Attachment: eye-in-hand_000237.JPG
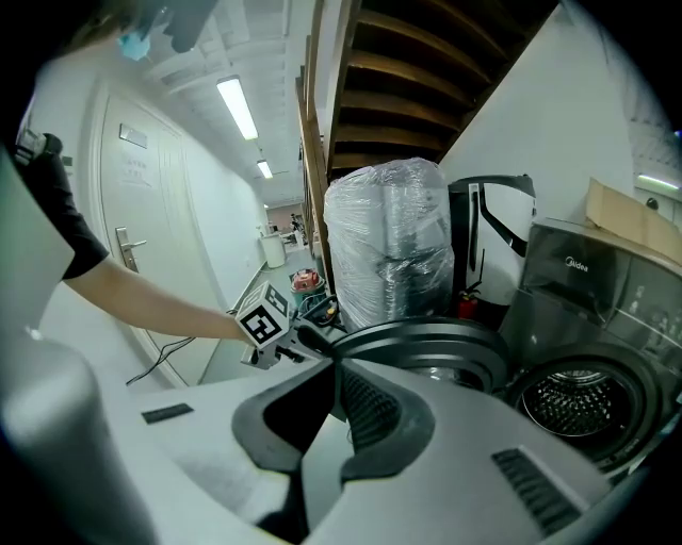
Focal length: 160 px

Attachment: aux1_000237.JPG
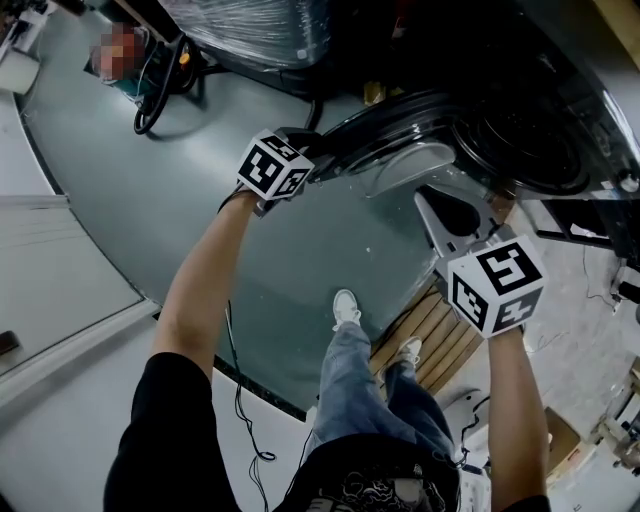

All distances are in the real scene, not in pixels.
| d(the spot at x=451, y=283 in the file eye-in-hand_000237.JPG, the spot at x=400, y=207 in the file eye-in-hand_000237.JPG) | 57.1 centimetres |
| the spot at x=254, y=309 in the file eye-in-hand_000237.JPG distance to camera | 21.7 centimetres |
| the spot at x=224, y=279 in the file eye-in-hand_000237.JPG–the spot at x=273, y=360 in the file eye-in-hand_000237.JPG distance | 182.7 centimetres |
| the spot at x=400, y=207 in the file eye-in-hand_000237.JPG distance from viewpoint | 58.4 centimetres |
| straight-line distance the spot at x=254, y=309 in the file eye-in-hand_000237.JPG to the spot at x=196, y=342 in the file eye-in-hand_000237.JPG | 138.8 centimetres |
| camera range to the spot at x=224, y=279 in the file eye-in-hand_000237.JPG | 160.1 centimetres |
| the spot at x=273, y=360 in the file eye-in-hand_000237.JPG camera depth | 24.2 centimetres |
